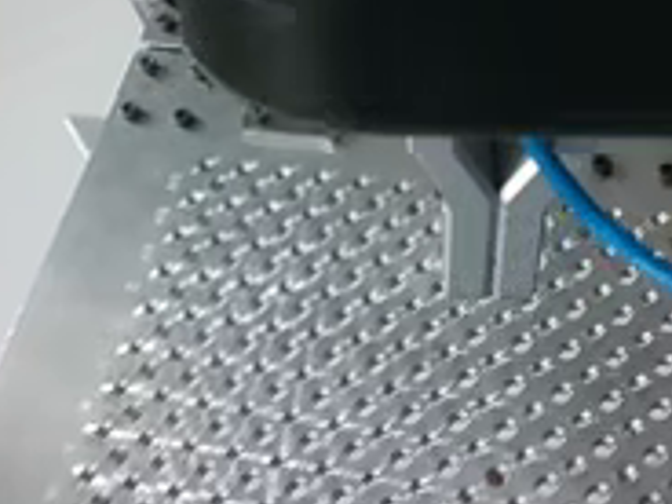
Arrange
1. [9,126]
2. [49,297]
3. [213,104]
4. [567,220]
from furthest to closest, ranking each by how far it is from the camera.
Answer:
[9,126]
[213,104]
[49,297]
[567,220]

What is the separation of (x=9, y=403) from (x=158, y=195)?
118mm

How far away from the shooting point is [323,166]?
1.760 ft

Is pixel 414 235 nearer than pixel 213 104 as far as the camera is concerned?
Yes

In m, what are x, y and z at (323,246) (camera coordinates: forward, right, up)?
(0.513, -0.006, 0.003)

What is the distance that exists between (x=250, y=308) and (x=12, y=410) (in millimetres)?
112

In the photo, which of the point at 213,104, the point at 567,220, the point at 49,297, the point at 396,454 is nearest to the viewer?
the point at 396,454

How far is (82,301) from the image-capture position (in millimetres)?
525

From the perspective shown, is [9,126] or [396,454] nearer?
[396,454]

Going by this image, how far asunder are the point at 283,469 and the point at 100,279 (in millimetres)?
134

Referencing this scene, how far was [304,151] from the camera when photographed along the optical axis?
543 millimetres

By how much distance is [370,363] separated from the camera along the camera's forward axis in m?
0.481

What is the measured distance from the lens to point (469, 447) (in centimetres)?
45.2

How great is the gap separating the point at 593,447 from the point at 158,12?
1.088ft

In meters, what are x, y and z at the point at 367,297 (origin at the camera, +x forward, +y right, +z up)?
(0.497, 0.014, -0.020)

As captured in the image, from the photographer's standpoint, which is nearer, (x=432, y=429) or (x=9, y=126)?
(x=432, y=429)

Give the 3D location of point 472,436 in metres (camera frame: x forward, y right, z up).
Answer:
(0.454, 0.056, -0.076)

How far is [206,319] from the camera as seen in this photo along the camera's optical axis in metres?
0.506

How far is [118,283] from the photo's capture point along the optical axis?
52.6 centimetres

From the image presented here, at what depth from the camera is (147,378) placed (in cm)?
49.8

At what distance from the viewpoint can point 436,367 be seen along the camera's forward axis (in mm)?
472

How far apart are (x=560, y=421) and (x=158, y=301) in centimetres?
19.1

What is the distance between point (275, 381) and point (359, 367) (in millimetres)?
37
